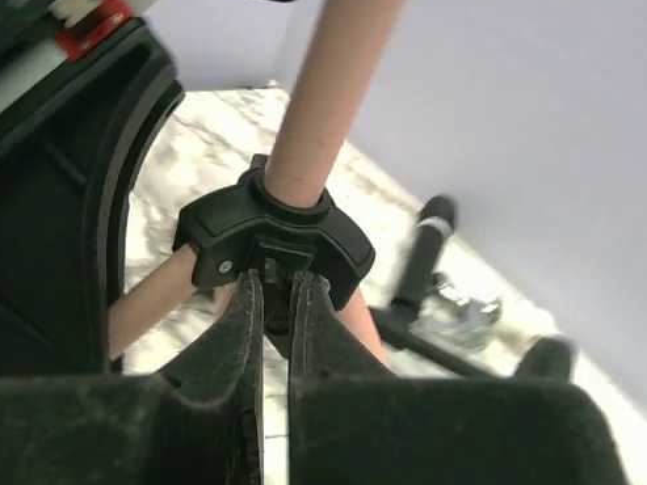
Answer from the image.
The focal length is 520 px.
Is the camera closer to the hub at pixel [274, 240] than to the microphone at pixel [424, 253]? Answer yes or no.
yes
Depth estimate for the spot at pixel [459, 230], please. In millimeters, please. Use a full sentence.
From the lens, the spot at pixel [459, 230] is about 643mm away.
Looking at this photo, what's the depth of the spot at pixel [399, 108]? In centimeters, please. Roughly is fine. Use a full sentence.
Relative to the camera, the spot at pixel [399, 108] sits at a depth of 67cm.
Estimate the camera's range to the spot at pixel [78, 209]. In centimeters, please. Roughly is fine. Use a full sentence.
The estimated depth of the spot at pixel [78, 209] from the camera is 13cm.
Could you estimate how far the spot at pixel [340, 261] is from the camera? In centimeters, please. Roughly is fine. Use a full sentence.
From the viewpoint of this photo, the spot at pixel [340, 261] is 16cm away.
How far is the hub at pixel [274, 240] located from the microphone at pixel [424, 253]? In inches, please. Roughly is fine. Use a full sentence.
A straight line from the hub at pixel [274, 240] to the microphone at pixel [424, 253] would be 16in long.
